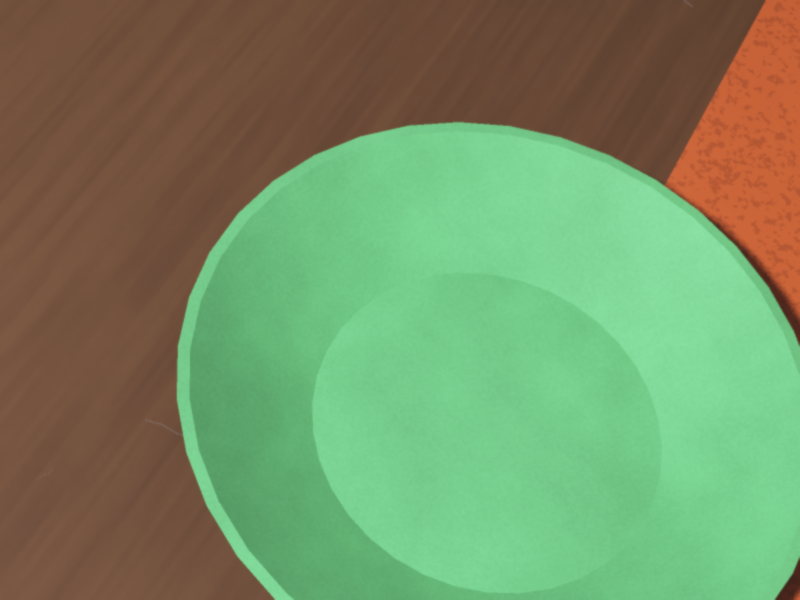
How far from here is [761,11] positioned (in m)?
0.562

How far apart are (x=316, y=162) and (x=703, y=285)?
11.0 cm

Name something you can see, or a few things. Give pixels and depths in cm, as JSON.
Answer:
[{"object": "plate", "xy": [490, 381], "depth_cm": 46.8}]

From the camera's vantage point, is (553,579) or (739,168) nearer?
(553,579)

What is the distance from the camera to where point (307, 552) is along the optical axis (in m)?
0.421

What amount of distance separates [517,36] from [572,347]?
0.112 m

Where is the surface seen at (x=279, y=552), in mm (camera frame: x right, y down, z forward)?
(-28, 59, 415)

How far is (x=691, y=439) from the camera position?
466mm

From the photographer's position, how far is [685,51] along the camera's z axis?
21.62 inches

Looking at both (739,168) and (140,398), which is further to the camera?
(739,168)

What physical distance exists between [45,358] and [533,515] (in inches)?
5.14

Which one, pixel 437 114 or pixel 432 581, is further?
pixel 437 114

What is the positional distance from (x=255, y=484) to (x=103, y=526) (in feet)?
0.130

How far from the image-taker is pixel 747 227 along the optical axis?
51.6 cm

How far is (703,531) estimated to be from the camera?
0.448 m

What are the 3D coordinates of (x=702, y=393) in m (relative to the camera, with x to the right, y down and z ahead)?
(0.080, 0.025, 0.471)

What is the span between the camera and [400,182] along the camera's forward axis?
47.9cm

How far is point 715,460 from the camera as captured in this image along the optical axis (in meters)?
0.461
